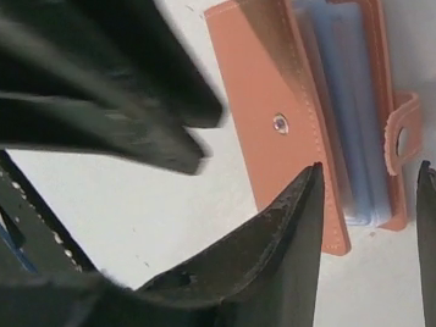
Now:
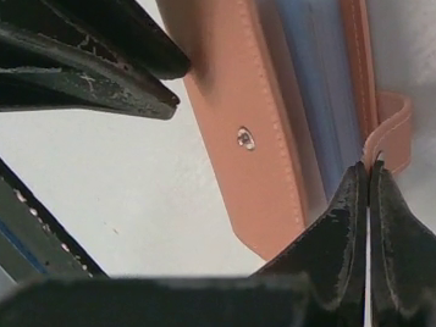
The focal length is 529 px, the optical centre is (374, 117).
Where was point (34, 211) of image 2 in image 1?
[69, 253]
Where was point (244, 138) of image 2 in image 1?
[280, 123]
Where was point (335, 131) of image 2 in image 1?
[358, 122]
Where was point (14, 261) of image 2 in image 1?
hidden
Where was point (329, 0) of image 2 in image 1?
[354, 13]
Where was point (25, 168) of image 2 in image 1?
[66, 208]
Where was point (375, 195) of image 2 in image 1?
on the gripper
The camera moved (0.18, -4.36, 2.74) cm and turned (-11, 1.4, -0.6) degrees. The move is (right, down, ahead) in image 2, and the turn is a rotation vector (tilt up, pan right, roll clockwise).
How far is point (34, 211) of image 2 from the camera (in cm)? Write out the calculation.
In image 1: (69, 253)
Lens distortion: small
Corrected for the turn = (69, 253) rotated by (11, -1.4, 0.6) degrees = (60, 147)
Parallax in y = 147 - 211 = -64 px
Pixels from centre = 147 - 117 = 30 px
Depth = (focal length * move down - pixels from centre * move ahead) / parallax = (529 * (-4.36) - 30 * 2.74) / (-64) = (-2306.44 - 82.2) / (-64) = -2388.64 / (-64) = 37.3 cm
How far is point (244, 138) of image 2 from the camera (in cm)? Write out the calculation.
In image 1: (280, 123)
Lens distortion: small
Corrected for the turn = (280, 123) rotated by (11, -1.4, 0.6) degrees = (265, 19)
Parallax in y = 19 - 138 = -119 px
Pixels from centre = 19 - 117 = -98 px
Depth = (focal length * move down - pixels from centre * move ahead) / parallax = (529 * (-4.36) - (-98) * 2.74) / (-119) = (-2306.44 - (-268.52)) / (-119) = -2037.92 / (-119) = 17.1 cm
